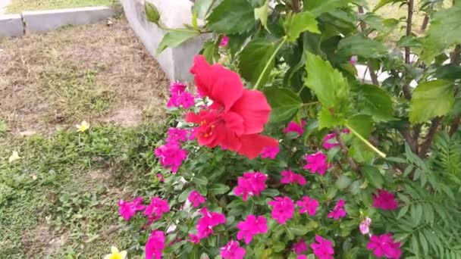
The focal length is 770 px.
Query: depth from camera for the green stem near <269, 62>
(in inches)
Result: Approximately 35 inches.
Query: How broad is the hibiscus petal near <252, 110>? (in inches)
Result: Approximately 2 inches.
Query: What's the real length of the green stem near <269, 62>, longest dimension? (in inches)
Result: Approximately 3 inches.
